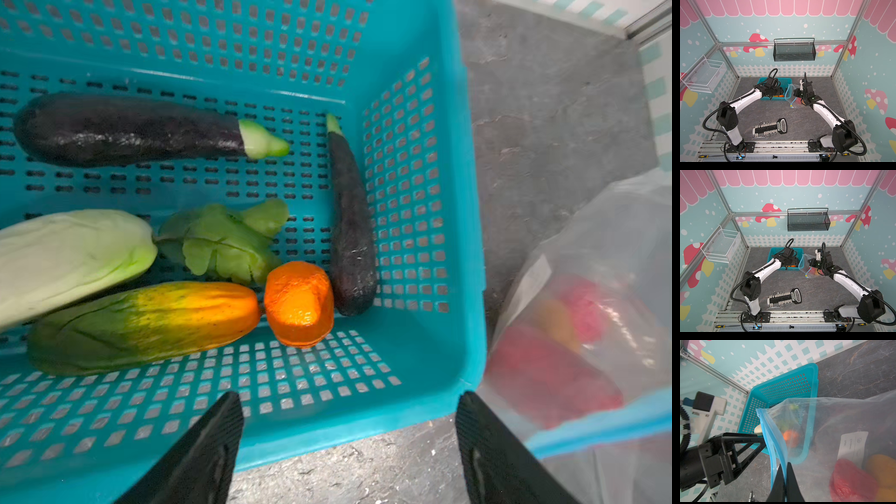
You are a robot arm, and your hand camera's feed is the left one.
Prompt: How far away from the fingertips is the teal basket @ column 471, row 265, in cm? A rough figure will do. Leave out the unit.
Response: 12

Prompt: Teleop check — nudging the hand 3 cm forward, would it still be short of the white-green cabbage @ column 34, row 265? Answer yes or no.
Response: yes

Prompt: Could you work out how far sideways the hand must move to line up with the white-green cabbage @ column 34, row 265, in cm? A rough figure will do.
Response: left by 16

